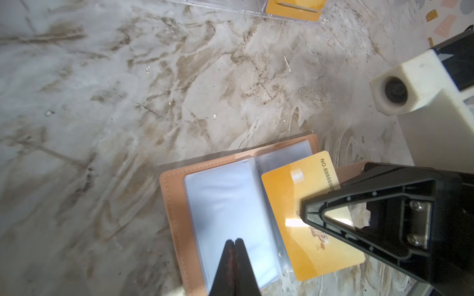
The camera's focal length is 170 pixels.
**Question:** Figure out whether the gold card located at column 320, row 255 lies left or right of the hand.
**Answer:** Confirmed: right.

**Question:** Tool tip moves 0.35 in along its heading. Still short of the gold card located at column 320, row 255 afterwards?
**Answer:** Yes

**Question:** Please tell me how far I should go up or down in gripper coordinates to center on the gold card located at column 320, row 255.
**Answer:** Move the gripper 1.4 in down.

